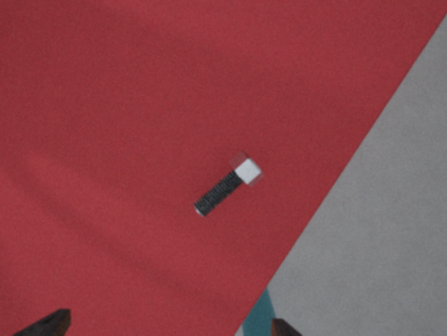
- Which has the lower depth value, the spot at (x=292, y=13) or the spot at (x=437, y=165)?
- The spot at (x=292, y=13).
- Depth estimate for the bolt at (x=229, y=183), please. Measure in inches.
- 8.7 in.
- i need the depth for the spot at (x=371, y=58)
Measure in inches.
- 8.8 in.
